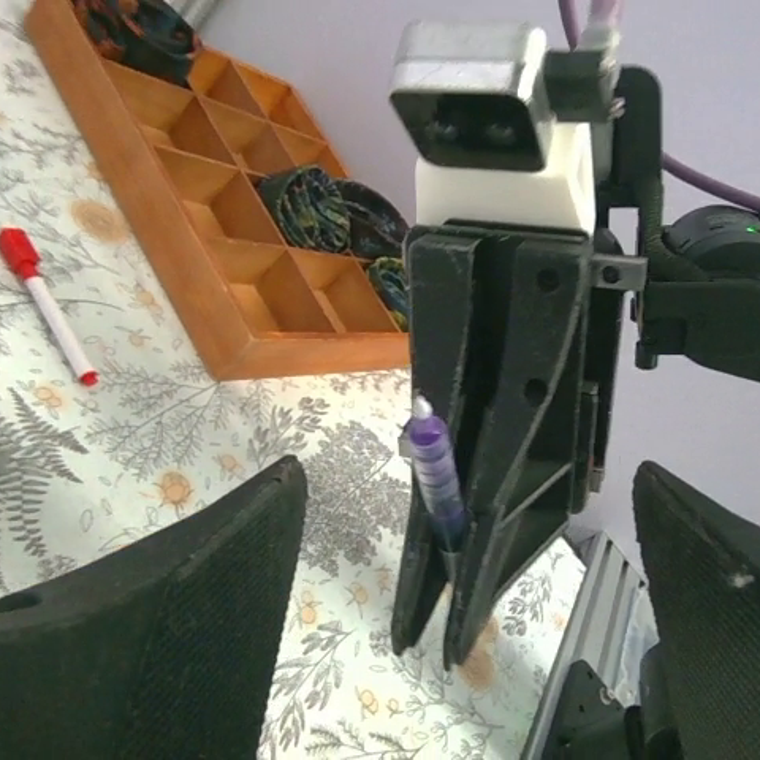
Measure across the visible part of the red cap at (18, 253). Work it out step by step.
True span ~ 3.0 cm
Edges: (6, 229), (30, 275)
Span in the image = sqrt((30 - 6)**2 + (275 - 229)**2) = 52 px
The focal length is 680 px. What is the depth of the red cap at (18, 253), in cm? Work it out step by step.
Distance = focal length * true span / span in the image = 680 * 3.0 / 52 = 39.2 cm
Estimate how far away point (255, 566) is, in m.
0.114
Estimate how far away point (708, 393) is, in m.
0.698
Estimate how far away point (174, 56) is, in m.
0.536
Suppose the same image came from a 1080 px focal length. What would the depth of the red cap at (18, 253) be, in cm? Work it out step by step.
Distance = focal length * true span / span in the image = 1080 * 3.0 / 52 = 62.3 cm
